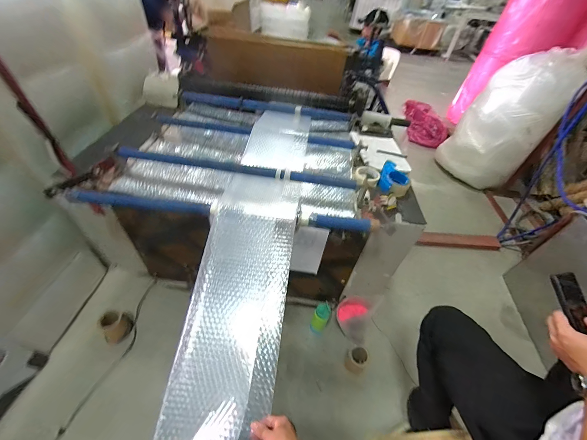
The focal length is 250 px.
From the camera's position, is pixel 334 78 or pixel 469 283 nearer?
pixel 334 78

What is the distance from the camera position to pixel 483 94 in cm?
214.3

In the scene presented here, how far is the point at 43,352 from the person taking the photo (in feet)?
3.702

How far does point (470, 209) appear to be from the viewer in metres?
2.396

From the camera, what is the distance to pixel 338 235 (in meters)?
0.893

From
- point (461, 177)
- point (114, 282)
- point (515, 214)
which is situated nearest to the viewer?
point (114, 282)

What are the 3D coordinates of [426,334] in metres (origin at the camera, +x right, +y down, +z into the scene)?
(0.450, 0.387, 0.854)

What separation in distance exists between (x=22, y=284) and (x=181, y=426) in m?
1.100

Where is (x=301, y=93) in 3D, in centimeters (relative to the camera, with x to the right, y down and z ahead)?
(3.9, -64.9, 129.2)

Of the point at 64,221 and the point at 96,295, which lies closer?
the point at 64,221

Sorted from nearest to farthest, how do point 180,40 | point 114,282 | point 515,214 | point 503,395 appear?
point 503,395, point 180,40, point 114,282, point 515,214

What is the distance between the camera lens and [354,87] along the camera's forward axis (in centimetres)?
137.9

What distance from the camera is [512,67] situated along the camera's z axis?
196.7 cm

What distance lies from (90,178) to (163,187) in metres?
0.243

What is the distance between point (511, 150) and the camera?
2080 mm

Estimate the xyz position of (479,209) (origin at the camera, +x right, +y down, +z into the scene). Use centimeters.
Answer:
(174.4, -10.0, 236.3)

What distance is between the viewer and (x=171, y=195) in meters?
0.868

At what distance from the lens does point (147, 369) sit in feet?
3.974

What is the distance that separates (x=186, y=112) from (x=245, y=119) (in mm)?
288

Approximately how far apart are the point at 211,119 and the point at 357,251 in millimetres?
961

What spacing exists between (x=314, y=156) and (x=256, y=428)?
0.904m

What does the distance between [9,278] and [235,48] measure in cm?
138.7
